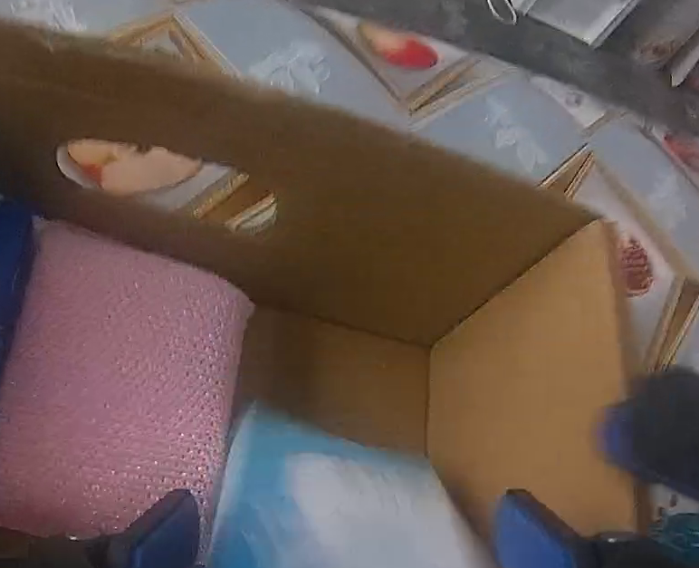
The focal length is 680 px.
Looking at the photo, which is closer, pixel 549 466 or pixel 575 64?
pixel 549 466

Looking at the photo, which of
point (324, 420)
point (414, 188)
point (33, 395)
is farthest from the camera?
point (324, 420)

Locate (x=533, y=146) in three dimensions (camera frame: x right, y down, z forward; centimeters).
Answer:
(12.1, -9.2, 43.3)

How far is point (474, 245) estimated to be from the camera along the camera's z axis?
0.794 ft

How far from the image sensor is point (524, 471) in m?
0.215

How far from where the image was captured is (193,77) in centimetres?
19.3

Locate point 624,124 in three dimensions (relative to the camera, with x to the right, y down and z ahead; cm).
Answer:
(21.8, -13.0, 50.3)

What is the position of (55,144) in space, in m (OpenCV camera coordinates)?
(-0.097, -0.048, 0.209)

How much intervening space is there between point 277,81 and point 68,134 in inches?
7.08

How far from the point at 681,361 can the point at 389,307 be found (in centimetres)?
22.8

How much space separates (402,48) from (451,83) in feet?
0.129

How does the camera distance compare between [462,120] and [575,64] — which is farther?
[575,64]

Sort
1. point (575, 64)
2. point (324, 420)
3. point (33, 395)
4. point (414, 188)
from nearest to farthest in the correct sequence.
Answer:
point (33, 395) → point (414, 188) → point (324, 420) → point (575, 64)

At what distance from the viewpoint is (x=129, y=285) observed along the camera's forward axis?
227mm

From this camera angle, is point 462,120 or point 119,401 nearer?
point 119,401

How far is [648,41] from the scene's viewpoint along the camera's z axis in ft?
5.302

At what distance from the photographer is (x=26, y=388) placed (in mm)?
198

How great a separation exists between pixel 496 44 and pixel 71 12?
122.4 centimetres

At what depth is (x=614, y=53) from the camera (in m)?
1.626

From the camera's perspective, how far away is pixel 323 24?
16.11 inches

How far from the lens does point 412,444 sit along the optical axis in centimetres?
27.7

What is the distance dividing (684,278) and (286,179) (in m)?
0.332

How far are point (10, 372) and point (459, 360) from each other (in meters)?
0.172
